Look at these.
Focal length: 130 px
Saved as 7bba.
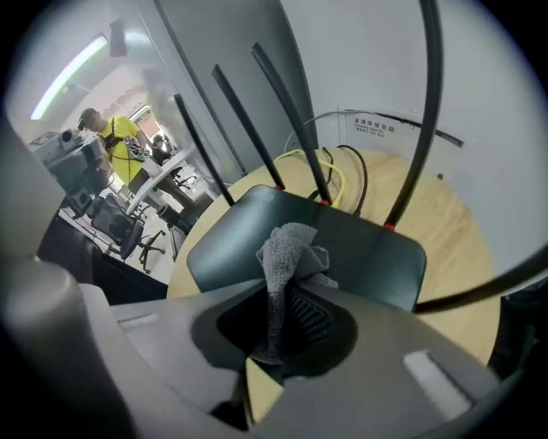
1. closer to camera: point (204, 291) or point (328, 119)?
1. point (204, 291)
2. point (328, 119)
1
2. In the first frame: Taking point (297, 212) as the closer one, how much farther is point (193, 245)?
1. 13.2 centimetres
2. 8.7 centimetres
2
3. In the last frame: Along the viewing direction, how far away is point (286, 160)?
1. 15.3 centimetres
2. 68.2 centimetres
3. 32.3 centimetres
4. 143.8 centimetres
3
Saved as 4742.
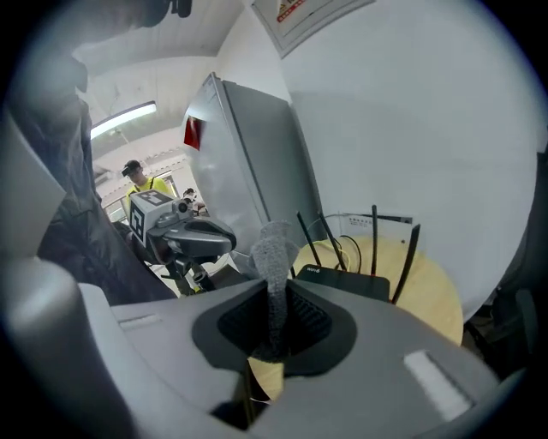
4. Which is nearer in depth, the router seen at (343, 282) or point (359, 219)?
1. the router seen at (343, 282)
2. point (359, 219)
1
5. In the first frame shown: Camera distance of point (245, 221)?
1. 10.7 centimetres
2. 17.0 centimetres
2
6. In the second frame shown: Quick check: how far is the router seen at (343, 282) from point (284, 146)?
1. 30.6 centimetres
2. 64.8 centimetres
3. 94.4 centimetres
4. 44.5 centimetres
2
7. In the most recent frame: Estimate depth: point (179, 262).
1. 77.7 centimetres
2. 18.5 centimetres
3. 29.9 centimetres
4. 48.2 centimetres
2
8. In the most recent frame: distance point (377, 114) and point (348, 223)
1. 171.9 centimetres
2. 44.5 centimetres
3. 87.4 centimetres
2
